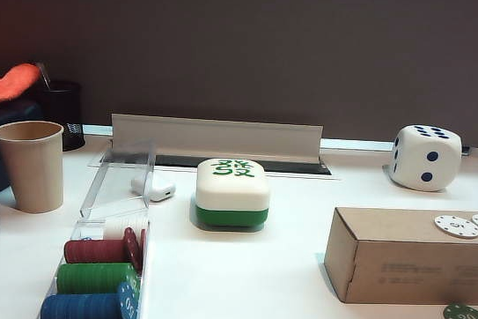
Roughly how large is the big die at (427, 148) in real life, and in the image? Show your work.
Actual size ≈ 10.2 cm
Endpoints: (420, 189), (431, 126)
Size in pixels = √((431 − 420)² + (189 − 126)²) = 64 px
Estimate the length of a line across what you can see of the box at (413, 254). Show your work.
Actual size ≈ 8.9 cm
Endpoints: (412, 303), (414, 210)
Size in pixels = √((414 − 412)² + (303 − 210)²) = 93 px
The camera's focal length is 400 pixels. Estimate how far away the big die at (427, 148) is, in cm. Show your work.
Distance = focal length × actual size / size in pixels = 400 × 10.2 / 64 = 63.7 cm
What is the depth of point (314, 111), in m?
0.721
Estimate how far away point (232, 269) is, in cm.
40.2
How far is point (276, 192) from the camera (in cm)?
57.5
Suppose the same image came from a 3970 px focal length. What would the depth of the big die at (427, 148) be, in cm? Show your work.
Distance = focal length × actual size / size in pixels = 3970 × 10.2 / 64 = 632.7 cm
